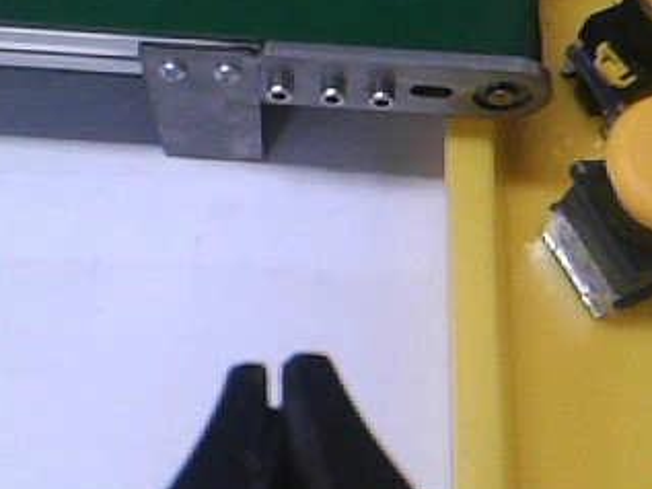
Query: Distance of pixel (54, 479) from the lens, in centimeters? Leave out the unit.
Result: 29.8
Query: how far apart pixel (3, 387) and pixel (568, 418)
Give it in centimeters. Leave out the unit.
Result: 16.9
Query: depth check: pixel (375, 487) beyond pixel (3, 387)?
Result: No
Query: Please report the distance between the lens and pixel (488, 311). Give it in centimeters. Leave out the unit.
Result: 29.3
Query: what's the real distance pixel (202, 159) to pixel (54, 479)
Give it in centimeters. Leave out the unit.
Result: 11.0
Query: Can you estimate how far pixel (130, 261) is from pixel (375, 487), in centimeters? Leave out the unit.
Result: 24.5
